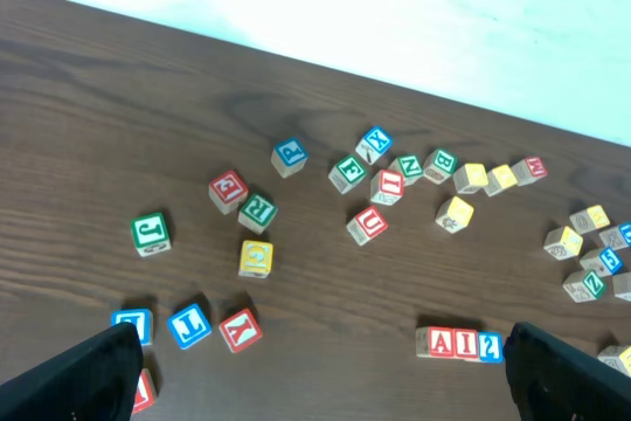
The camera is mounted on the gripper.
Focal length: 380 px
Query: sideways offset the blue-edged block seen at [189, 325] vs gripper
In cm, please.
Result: 11.8 left
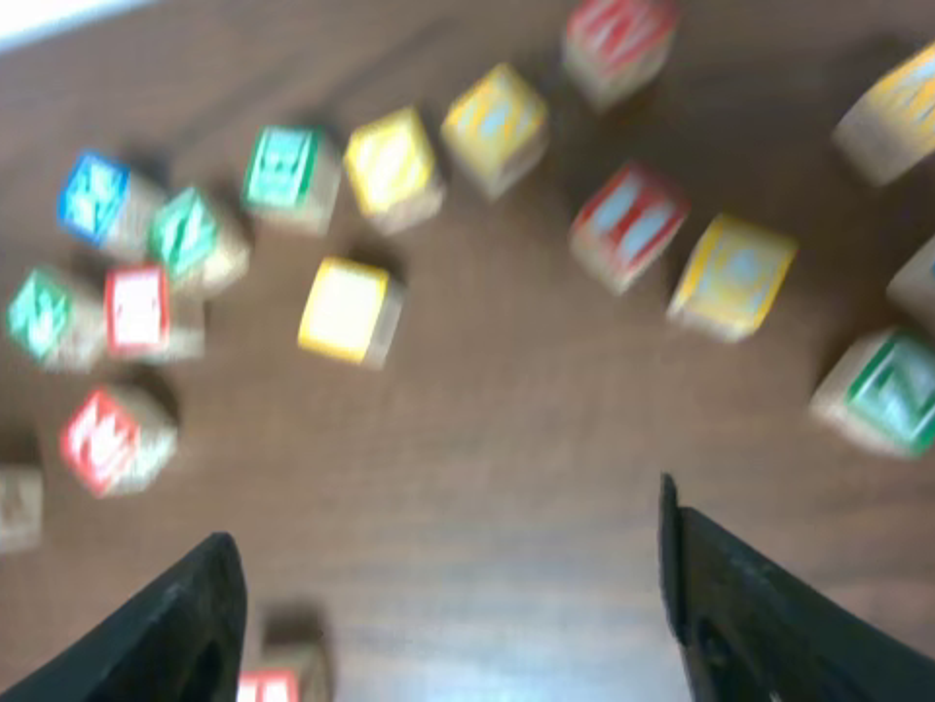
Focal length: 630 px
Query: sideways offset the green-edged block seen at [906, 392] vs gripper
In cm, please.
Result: 15.6 right
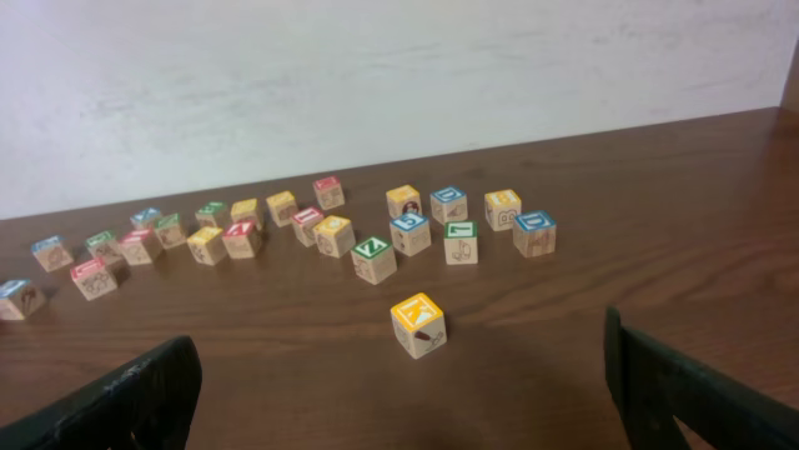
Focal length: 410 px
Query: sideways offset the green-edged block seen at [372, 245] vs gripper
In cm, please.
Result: 2.3 left
